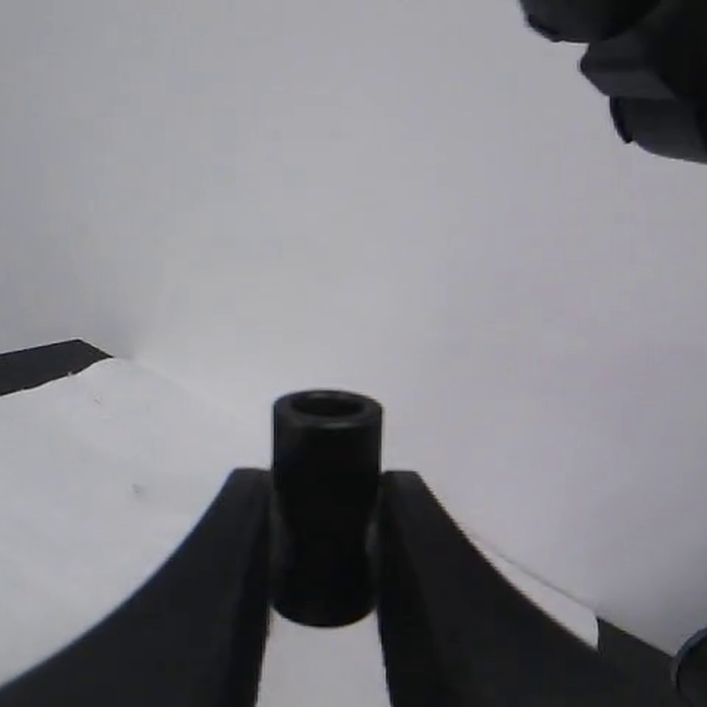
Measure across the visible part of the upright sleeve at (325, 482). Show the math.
Physical size: about 3.6 cm
Edge pixels: (322, 626), (328, 391)
Apparent size = sqrt((328 - 322)^2 + (626 - 391)^2) = 235 px
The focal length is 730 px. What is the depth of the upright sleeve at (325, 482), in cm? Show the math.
Depth = focal length * physical size / apparent size = 730 * 3.6 / 235 = 11.2 cm
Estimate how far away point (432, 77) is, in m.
0.678
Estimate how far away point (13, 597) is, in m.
0.476
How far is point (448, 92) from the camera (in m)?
0.673
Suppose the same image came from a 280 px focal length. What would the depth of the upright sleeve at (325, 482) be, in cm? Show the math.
Depth = focal length * physical size / apparent size = 280 * 3.6 / 235 = 4.3 cm
